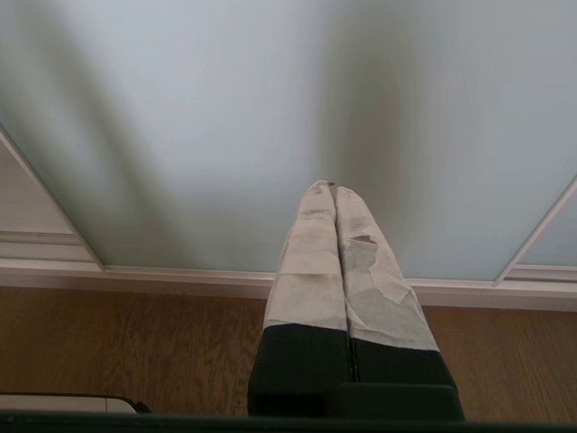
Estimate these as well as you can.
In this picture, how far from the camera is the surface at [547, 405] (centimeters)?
about 74.7 cm
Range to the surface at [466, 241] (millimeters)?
about 695 mm
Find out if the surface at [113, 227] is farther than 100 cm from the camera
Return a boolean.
false
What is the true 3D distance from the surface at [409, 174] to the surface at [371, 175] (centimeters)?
about 5.5 cm
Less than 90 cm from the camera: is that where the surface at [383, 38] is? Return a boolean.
true
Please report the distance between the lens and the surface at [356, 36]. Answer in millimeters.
about 415 mm
